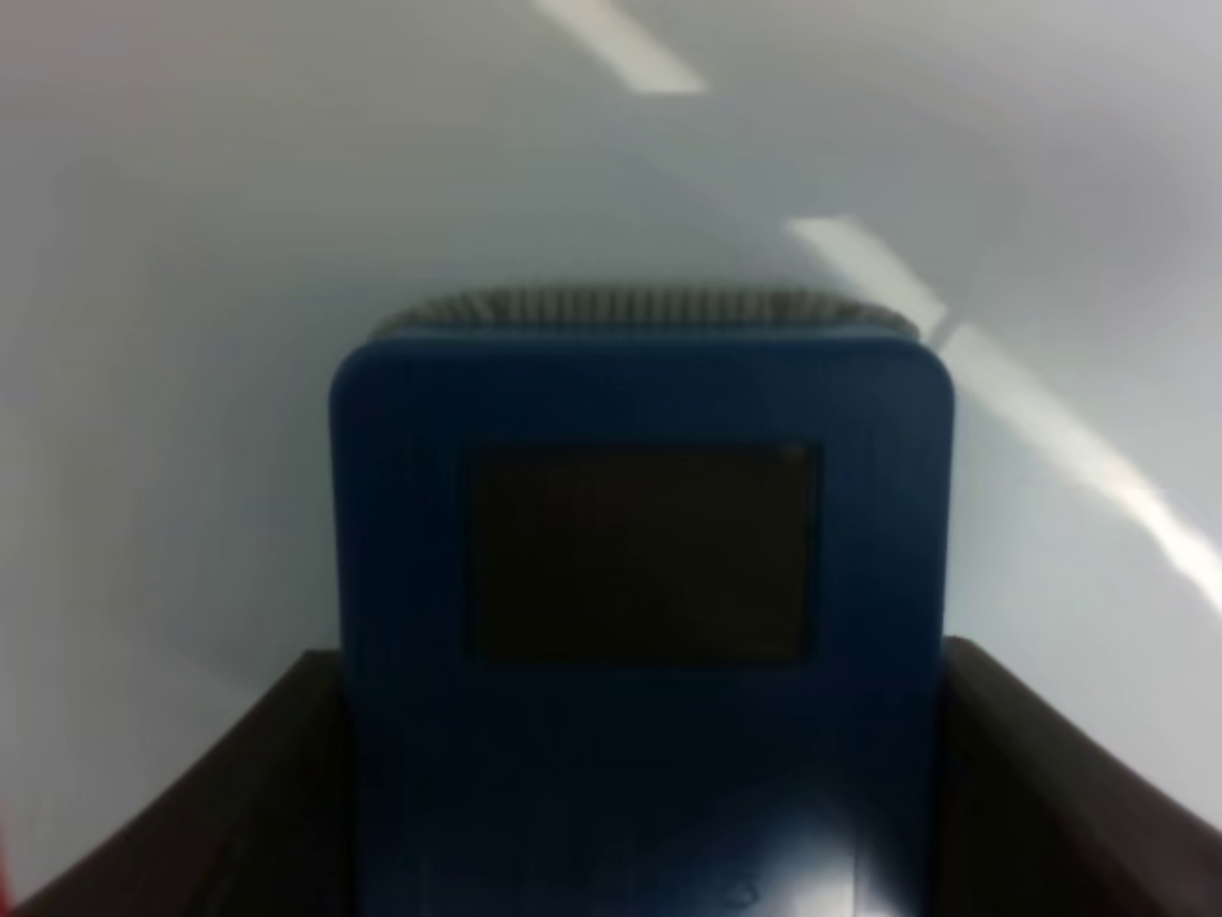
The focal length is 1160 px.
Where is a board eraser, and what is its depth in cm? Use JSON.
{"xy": [640, 575], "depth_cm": 10.5}
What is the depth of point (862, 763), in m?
0.107
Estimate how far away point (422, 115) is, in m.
0.116
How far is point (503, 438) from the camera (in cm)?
10.2
